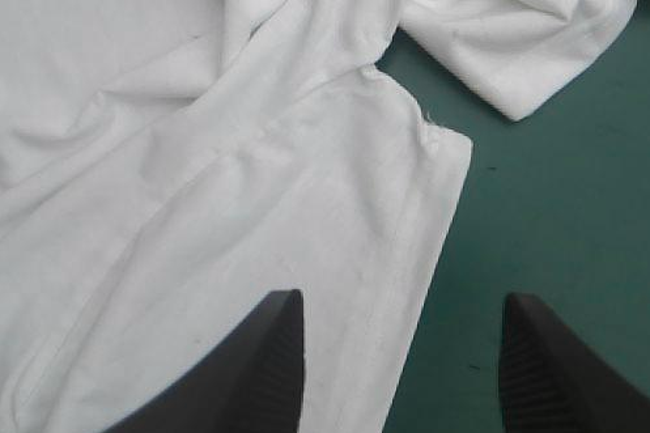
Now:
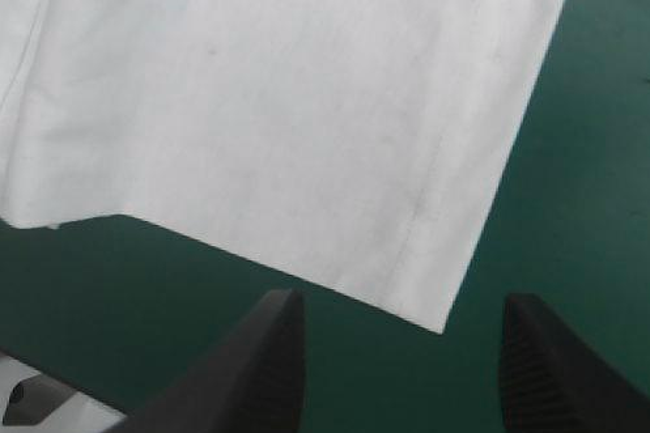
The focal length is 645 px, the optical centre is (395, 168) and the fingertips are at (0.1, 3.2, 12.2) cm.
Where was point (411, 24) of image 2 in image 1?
[329, 326]
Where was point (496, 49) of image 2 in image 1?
[380, 344]
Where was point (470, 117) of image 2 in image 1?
[363, 387]
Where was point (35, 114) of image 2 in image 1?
[76, 384]
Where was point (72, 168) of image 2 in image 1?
[91, 421]
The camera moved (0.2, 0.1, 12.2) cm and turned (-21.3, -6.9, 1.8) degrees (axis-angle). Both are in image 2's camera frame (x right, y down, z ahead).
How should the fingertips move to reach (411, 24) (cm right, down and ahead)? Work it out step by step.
In image 1: (329, 326)
Lens distortion: small
Without the rotation = (329, 326) rotated by (21.3, 6.9, -1.8) degrees = (409, 83)
Parallax in y = 83 - 24 = 59 px
Pixels from centre = 83 - 168 = -85 px
Depth = (focal length * move down - pixels from centre * move ahead) / parallax = (645 * 0.1 - (-85) * 12.2) / 59 = (64.5 - (-1037)) / 59 = 1101.5 / 59 = 18.7 cm
Right of the camera = (x - centre x) * depth / focal length = (411 - 395) * 18.7 / 645 = 0.5 cm
Down from the camera = (y - centre y) * depth / focal length = (24 - 168) * 18.7 / 645 = -4.2 cm
From the fingertips = (right, down, depth) - fingertips = (0.5, -4.2, 18.7) - (0.1, 3.2, 12.2) = (0.4, -7.4, 6.5) cm
If I closed now, would that point be between the fingertips? no
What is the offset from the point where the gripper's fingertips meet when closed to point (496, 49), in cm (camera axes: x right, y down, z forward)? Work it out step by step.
In image 1: (380, 344)
Lens distortion: small
Without the rotation = (380, 344) rotated by (21.3, 6.9, -1.8) degrees = (460, 99)
Parallax in y = 99 - 49 = 50 px
Pixels from centre = 99 - 168 = -69 px
Depth = (focal length * move down - pixels from centre * move ahead) / parallax = (645 * 0.1 - (-69) * 12.2) / 50 = (64.5 - (-841.8)) / 50 = 906.3 / 50 = 18.1 cm
Right of the camera = (x - centre x) * depth / focal length = (496 - 395) * 18.1 / 645 = 2.8 cm
Down from the camera = (y - centre y) * depth / focal length = (49 - 168) * 18.1 / 645 = -3.3 cm
From the fingertips = (right, down, depth) - fingertips = (2.8, -3.3, 18.1) - (0.1, 3.2, 12.2) = (2.7, -6.5, 5.9) cm
If I closed now, would that point be between the fingertips? no
